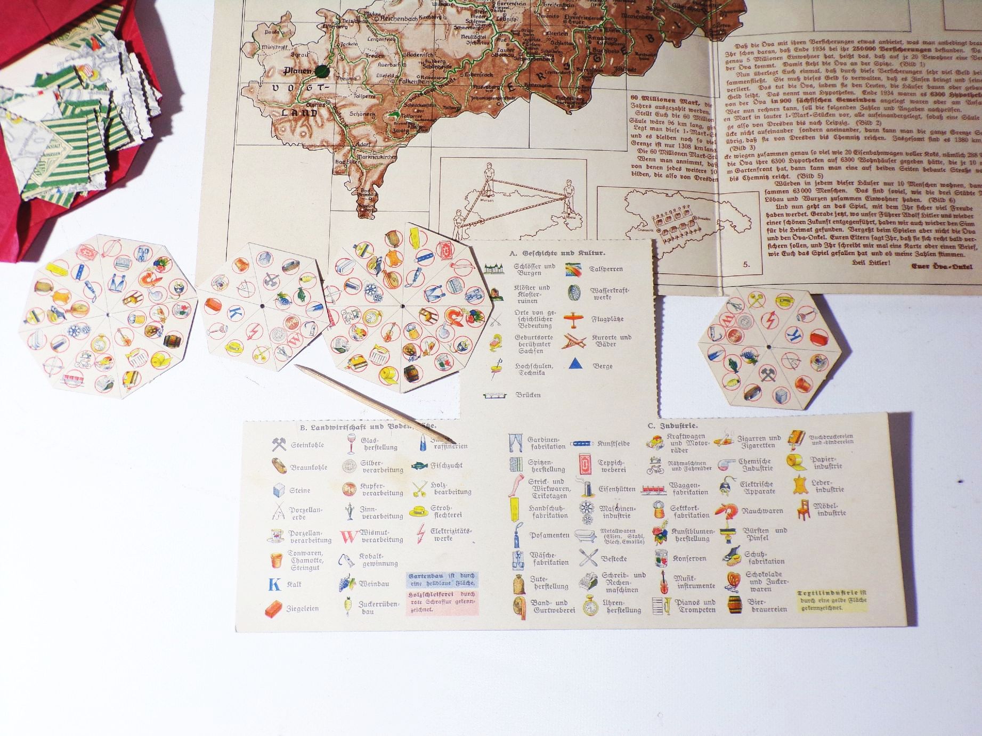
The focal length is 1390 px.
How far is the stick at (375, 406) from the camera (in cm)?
49.6
